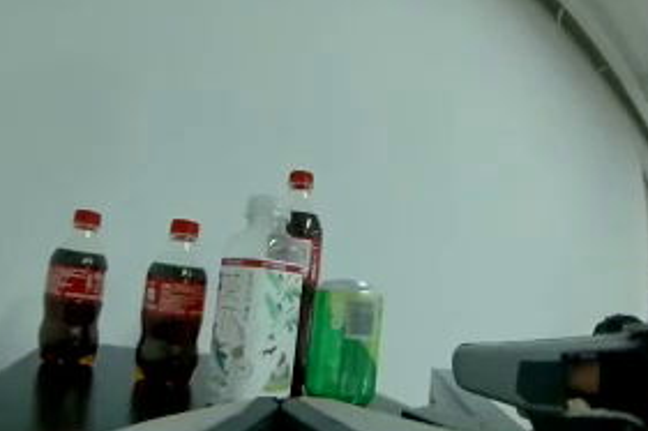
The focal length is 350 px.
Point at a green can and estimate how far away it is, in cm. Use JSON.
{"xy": [347, 309], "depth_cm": 28.6}
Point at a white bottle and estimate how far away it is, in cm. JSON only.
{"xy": [259, 300], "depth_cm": 26.1}
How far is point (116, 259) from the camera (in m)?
0.517
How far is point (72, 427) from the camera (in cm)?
18.5
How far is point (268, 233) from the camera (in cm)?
28.5
